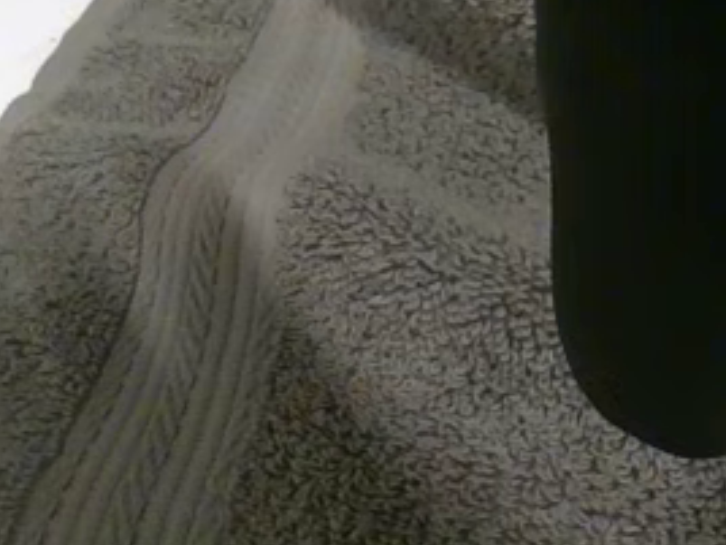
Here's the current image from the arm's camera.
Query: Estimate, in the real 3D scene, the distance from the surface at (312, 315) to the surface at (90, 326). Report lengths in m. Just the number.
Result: 0.048
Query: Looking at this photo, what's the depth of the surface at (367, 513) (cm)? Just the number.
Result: 18.2
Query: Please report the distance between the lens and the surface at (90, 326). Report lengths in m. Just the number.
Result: 0.221
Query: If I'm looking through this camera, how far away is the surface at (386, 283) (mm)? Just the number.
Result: 219
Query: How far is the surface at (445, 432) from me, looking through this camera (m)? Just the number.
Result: 0.193
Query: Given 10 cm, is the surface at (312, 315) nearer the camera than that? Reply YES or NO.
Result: NO
